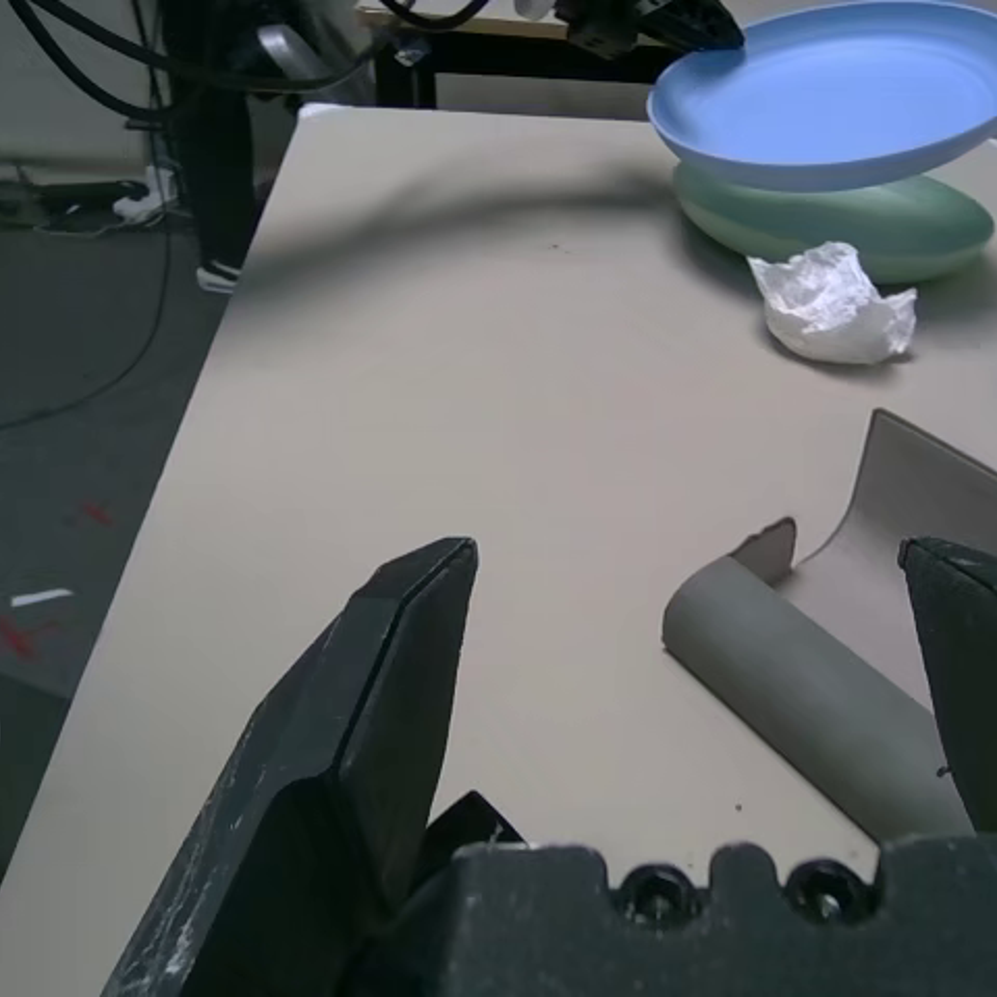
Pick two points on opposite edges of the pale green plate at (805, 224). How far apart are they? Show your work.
Real size ≈ 16.9 cm
Endpoints: (690, 219), (991, 234)
Apparent size = sqrt((991 - 690)^2 + (234 - 219)^2) = 301 px
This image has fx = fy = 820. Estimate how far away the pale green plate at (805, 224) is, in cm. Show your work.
Distance from the camera = focal length * real size / apparent size = 820 * 16.9 / 301 = 46.0 cm
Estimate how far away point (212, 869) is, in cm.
6.7
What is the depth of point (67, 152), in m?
2.43
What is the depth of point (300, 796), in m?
0.08
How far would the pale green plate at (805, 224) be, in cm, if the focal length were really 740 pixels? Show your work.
Distance from the camera = focal length * real size / apparent size = 740 * 16.9 / 301 = 41.5 cm
